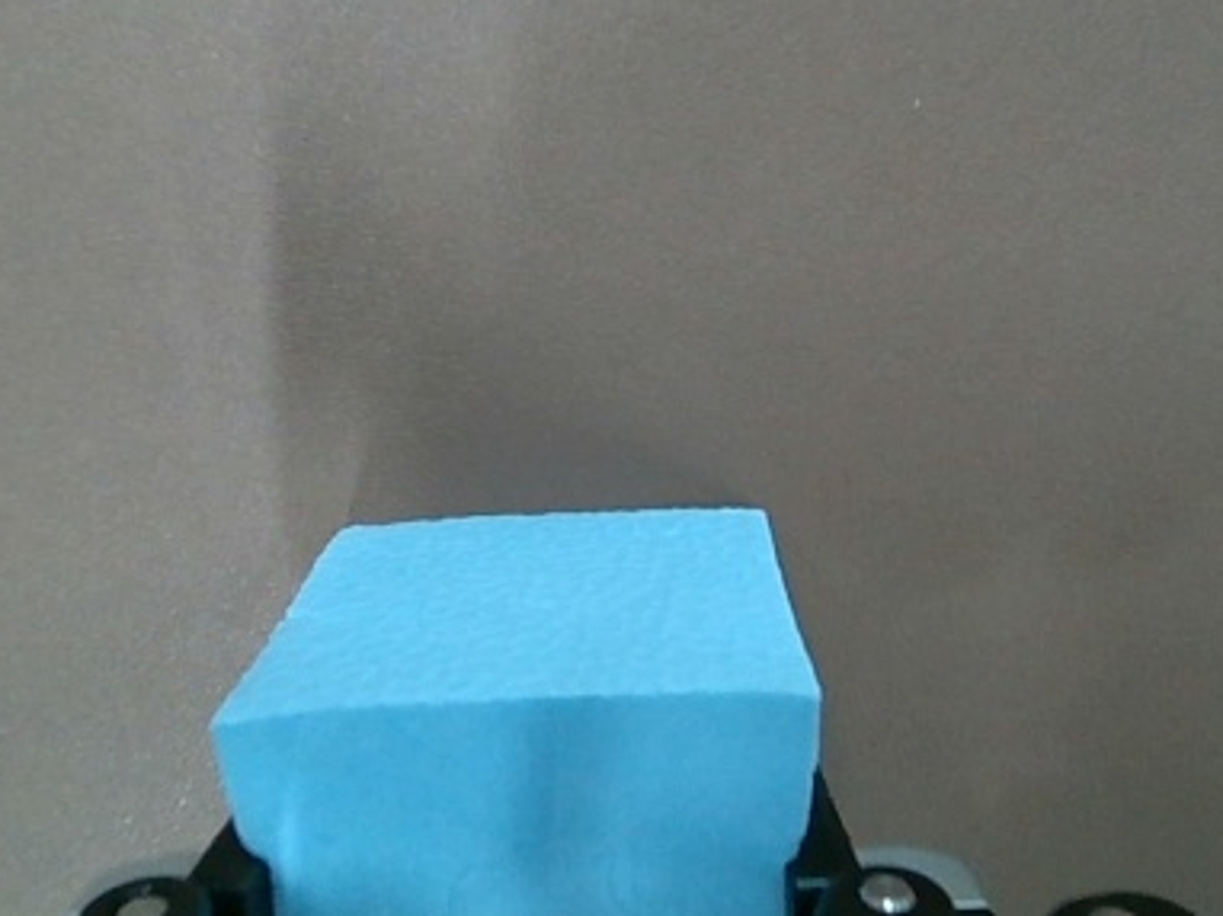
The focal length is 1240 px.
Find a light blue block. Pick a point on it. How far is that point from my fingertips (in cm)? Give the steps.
Where the fingertips would meet: pixel (547, 779), depth ≈ 16.4 cm
Light blue block: pixel (517, 747), depth ≈ 12.1 cm
Ahead = object depth − fingertip depth = 12.1 − 16.4 = -4.3 cm
Right of the fingertips ≈ 0.0 cm
Down from the fingertips ≈ -1.9 cm
Total distance = √(ahead² + right² + down²) = √((-4.3)² + 0.0² + (-1.9)²) = 4.7 cm
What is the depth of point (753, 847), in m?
0.12
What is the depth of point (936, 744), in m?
0.18
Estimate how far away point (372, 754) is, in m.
0.12
